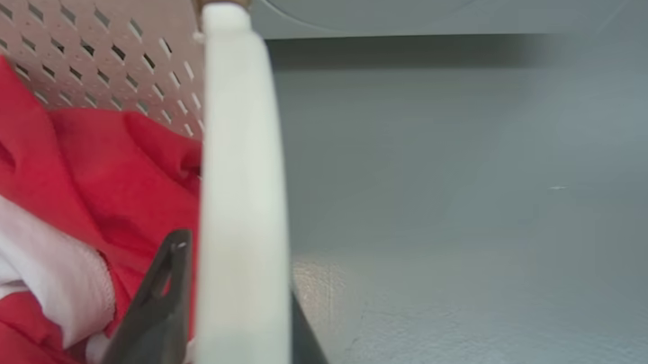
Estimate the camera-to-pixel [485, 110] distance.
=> 23.9 cm.
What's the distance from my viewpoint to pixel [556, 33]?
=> 25.7 cm.
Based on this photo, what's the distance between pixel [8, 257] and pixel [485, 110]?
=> 22.1 cm.
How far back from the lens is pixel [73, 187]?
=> 14.7 cm.
